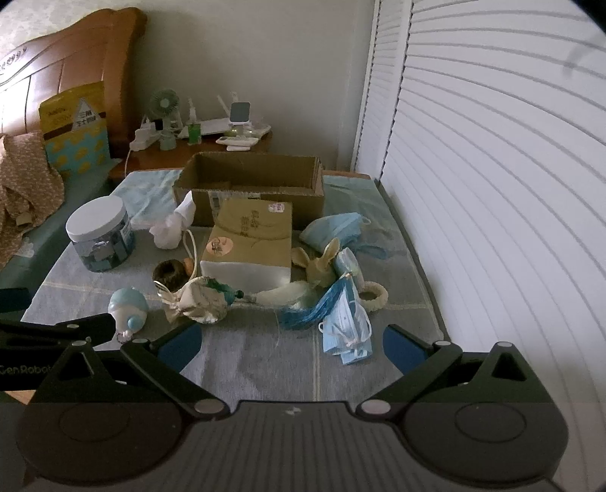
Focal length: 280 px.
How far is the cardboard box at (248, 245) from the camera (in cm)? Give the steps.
Actual size ≈ 9.2 cm
Edges: (208, 242), (290, 250)
Size in the image = √((290 - 208)² + (250 - 242)²) = 82 px
Depth = focal length × actual size / size in the image = 280 × 9.2 / 82 = 31.4 cm
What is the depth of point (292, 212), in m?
0.40
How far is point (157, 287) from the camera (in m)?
0.31
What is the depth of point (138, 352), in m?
0.08
